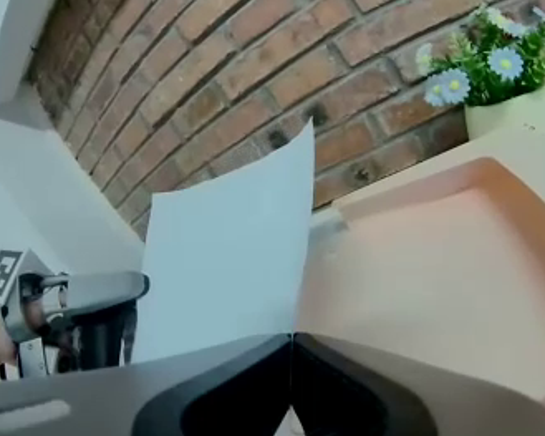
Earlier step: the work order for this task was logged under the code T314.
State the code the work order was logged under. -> T314
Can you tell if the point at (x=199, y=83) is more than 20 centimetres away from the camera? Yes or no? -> Yes.
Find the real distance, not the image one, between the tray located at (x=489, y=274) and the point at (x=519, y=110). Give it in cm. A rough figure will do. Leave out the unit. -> 19
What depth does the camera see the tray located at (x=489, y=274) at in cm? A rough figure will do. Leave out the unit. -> 16
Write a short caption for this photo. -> A robot gripper holds a white sheet beside a peach-coloured tray, with a brick wall behind.
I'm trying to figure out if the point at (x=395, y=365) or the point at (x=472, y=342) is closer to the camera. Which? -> point at (x=395, y=365)
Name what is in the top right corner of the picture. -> It is a potted plant with small blue and white flowers.
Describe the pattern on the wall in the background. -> The wall has rows of reddish-brown bricks separated by mortar lines.
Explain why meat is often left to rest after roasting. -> Resting lets the juices settle back through the meat, so less is lost when it is cut.
